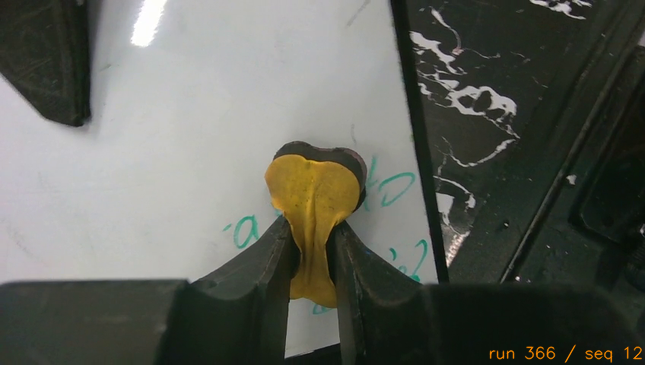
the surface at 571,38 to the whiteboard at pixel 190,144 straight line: 10.3 inches
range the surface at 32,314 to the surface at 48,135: 5.0 inches
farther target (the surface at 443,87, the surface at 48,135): the surface at 443,87
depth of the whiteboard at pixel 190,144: 5.2 inches
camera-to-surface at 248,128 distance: 5.2 inches
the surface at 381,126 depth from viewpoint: 5.4 inches
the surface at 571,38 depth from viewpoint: 8.9 inches
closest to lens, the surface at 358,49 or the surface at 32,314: the surface at 32,314
